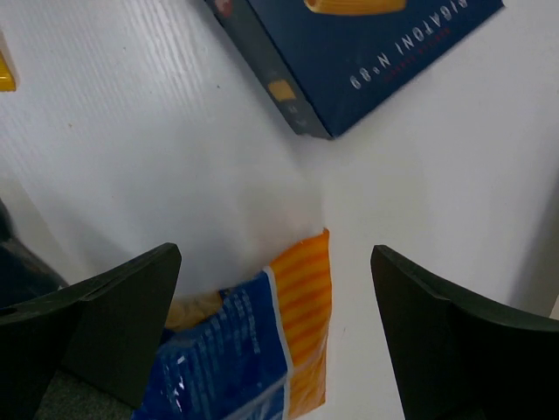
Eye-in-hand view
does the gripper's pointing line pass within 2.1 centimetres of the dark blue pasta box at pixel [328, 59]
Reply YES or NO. NO
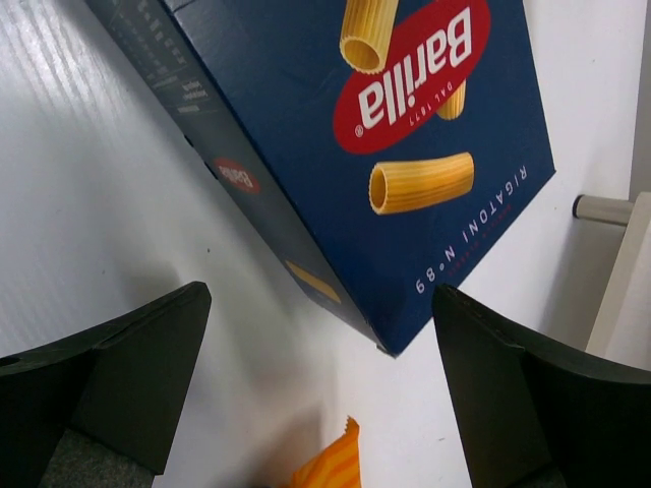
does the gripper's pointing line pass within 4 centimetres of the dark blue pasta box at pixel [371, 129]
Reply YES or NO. NO
